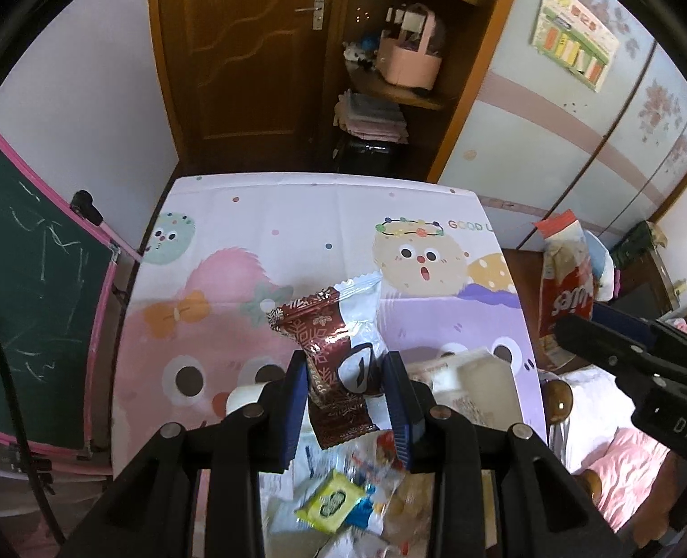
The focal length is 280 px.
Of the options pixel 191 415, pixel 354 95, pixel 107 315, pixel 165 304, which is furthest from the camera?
pixel 354 95

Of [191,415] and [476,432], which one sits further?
[191,415]

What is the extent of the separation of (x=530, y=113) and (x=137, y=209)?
65.71 inches

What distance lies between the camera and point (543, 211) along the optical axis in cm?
114.2

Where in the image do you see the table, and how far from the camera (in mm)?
(298, 219), 457 mm

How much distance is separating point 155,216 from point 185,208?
1.023m

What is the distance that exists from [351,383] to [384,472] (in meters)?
0.203

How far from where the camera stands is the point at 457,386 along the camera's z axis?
342 millimetres

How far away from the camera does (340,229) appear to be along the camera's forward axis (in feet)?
1.497

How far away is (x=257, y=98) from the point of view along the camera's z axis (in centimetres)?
117.6

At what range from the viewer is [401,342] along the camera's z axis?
369 mm

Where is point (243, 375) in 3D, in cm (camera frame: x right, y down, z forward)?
(-12.8, 12.2, 32.1)

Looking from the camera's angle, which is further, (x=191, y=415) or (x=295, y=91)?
(x=295, y=91)

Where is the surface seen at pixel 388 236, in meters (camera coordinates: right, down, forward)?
(0.076, -0.073, 0.463)

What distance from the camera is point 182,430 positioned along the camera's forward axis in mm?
62

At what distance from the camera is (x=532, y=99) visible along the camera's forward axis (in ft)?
2.041

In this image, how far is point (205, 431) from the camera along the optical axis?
0.224ft

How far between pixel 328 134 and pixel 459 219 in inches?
45.51
